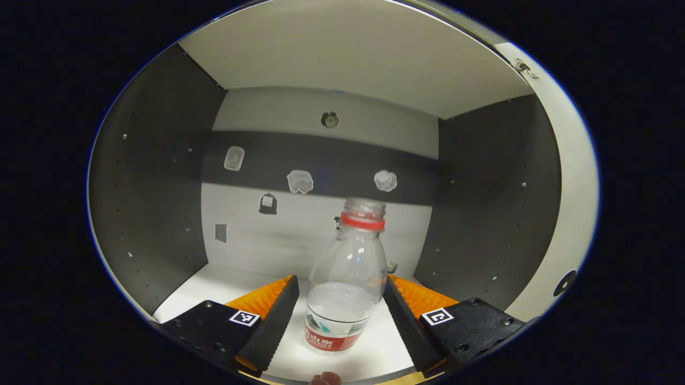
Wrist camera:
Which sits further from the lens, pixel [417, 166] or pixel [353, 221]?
pixel [417, 166]

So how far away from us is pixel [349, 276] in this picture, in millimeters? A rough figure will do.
102

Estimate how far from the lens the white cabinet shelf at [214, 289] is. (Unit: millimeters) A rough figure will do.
202

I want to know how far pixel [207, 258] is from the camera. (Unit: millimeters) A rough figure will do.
271

